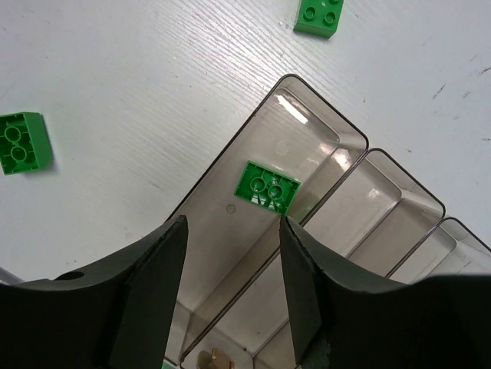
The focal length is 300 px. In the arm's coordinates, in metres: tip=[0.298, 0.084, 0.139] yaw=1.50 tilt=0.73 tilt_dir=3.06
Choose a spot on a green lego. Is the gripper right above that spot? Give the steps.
Green lego: at (24, 142)
Going straight down, the gripper lands at: (236, 189)
Offset right in the picture ≈ -0.176 m
Offset up in the picture ≈ 0.038 m
Picture right, in the arm's axes = (cos(yaw), sin(yaw)) = (cos(1.50), sin(1.50)) = (0.071, 0.997)
Picture up, in the arm's axes = (-sin(yaw), cos(yaw)) = (-0.997, 0.071)
Move = offset right × picture right + offset up × picture up = -0.176 × (0.071, 0.997) + 0.038 × (-0.997, 0.071) = (-0.050, -0.173) m
Target = tip + move = (0.298, 0.084) + (-0.050, -0.173) = (0.248, -0.089) m
Length of the move = √((-0.050)² + (-0.173)²) = 0.180 m
Lined up (within 0.02 m)? 0.180 ≥ 0.02, so no
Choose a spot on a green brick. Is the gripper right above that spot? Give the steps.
Green brick: at (317, 18)
Going straight down, the gripper lands at: (236, 189)
Offset right in the picture ≈ 0.062 m
Offset up in the picture ≈ 0.134 m
Picture right, in the arm's axes = (cos(yaw), sin(yaw)) = (cos(1.50), sin(1.50)) = (0.071, 0.997)
Picture up, in the arm's axes = (-sin(yaw), cos(yaw)) = (-0.997, 0.071)
Move = offset right × picture right + offset up × picture up = 0.062 × (0.071, 0.997) + 0.134 × (-0.997, 0.071) = (-0.129, 0.071) m
Target = tip + move = (0.298, 0.084) + (-0.129, 0.071) = (0.169, 0.155) m
Length of the move = √((-0.129)² + 0.071²) = 0.147 m
Lined up (within 0.02 m)? 0.147 ≥ 0.02, so no
